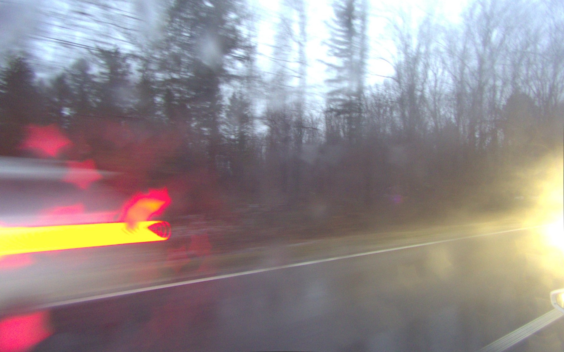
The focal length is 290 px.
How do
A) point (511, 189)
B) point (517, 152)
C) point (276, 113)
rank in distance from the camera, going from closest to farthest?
point (276, 113)
point (511, 189)
point (517, 152)

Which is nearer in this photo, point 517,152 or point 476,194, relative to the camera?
point 476,194

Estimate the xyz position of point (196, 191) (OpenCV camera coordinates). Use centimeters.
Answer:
(-82, 12, 271)

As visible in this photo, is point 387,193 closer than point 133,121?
No

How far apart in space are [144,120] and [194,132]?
855 centimetres

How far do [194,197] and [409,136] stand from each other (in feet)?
58.3

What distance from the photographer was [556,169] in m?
32.4

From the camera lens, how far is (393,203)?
15.6 m

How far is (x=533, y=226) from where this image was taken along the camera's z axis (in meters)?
10.8

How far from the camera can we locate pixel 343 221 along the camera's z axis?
43.1ft

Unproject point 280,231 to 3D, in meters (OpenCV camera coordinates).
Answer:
(-0.15, 2.06, 11.71)

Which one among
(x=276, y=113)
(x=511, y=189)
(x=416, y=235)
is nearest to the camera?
(x=416, y=235)

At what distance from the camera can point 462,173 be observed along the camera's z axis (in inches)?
777

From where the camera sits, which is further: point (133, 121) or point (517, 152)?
point (517, 152)

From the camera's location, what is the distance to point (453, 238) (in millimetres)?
8217

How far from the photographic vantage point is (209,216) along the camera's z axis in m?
2.67

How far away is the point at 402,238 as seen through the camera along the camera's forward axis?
8.16 meters

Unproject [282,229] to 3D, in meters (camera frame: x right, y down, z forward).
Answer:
(-0.08, 1.96, 11.56)

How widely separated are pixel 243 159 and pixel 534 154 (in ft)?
108

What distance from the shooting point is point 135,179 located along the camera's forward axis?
2.48 m

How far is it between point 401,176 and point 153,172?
60.8 feet

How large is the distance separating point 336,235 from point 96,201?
1094cm

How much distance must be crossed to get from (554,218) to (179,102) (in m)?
15.7
